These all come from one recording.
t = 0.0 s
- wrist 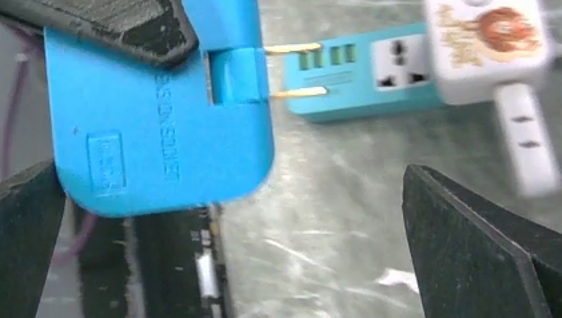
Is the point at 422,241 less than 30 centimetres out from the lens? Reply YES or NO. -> YES
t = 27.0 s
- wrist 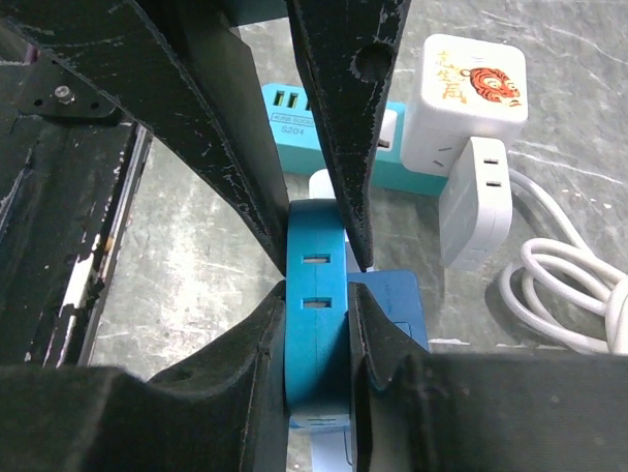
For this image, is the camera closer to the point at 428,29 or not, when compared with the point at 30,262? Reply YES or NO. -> NO
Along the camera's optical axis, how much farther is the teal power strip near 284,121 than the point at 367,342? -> 20.2 centimetres
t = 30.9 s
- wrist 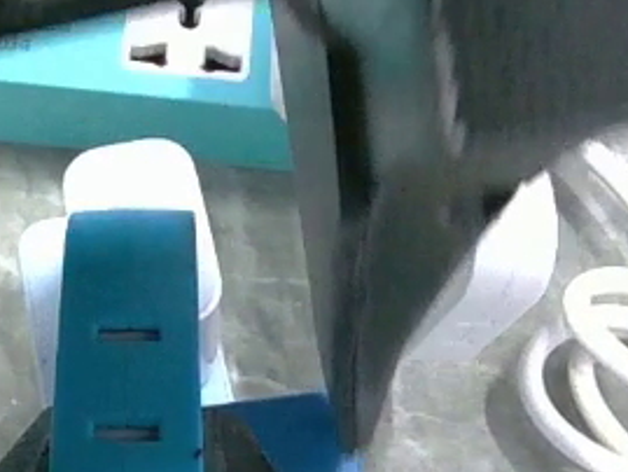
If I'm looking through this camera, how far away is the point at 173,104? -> 26.5 centimetres
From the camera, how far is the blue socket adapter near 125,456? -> 10.6 centimetres
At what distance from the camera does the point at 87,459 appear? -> 10.5 centimetres
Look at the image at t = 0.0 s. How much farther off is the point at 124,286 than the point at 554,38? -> 8.3 centimetres
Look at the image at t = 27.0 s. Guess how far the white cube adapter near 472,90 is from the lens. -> 22.3 centimetres
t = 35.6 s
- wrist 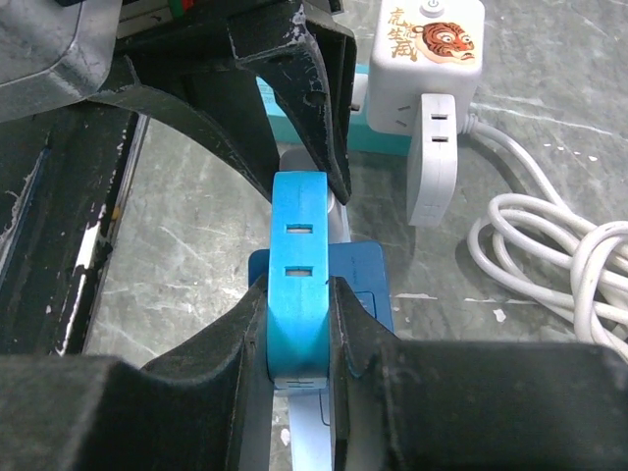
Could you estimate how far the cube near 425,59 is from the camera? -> 21.1 centimetres
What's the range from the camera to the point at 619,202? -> 26.6 centimetres
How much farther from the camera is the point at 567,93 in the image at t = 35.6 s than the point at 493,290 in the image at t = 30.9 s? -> 9.5 centimetres
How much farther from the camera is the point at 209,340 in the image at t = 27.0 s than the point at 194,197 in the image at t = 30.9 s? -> 5.9 centimetres
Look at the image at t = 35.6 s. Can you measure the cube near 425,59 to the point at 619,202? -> 16.5 centimetres
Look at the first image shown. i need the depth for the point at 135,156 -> 14.3 centimetres
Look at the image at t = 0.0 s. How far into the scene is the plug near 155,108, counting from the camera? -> 14.4 centimetres
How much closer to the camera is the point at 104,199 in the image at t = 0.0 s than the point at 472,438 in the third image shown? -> 12.8 centimetres
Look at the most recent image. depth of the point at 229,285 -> 27.7 centimetres
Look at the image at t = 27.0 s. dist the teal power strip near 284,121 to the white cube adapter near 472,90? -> 12.2 centimetres
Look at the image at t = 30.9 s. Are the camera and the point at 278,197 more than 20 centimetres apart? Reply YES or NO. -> YES
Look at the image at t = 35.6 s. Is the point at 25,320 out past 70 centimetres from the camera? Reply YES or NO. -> NO
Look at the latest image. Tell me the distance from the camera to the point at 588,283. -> 20.9 centimetres
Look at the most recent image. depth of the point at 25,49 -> 7.4 centimetres
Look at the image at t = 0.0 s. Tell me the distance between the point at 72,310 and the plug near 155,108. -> 37.1 centimetres
